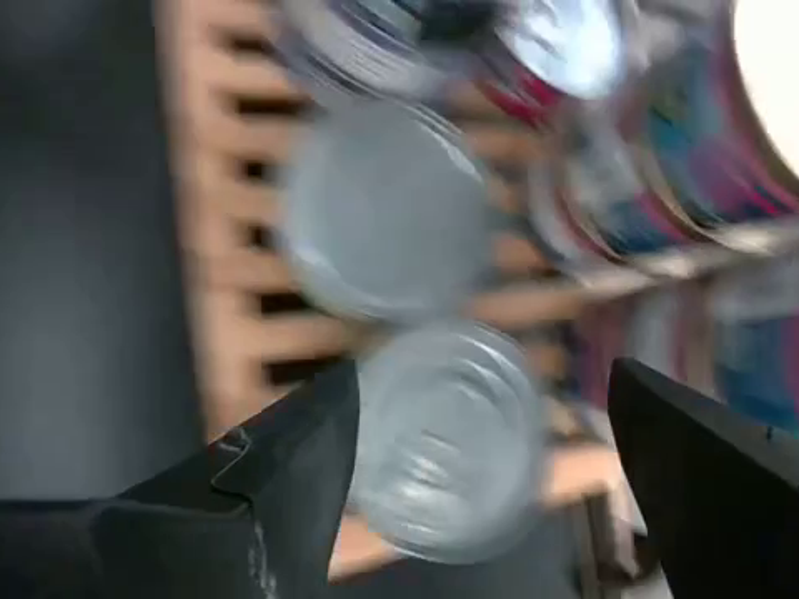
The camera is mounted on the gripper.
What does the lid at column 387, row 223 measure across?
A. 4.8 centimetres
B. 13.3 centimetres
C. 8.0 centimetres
C
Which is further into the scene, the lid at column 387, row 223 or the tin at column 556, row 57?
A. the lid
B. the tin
B
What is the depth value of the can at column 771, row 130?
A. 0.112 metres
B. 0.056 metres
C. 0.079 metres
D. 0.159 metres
D
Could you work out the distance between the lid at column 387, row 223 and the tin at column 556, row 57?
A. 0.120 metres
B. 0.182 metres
A
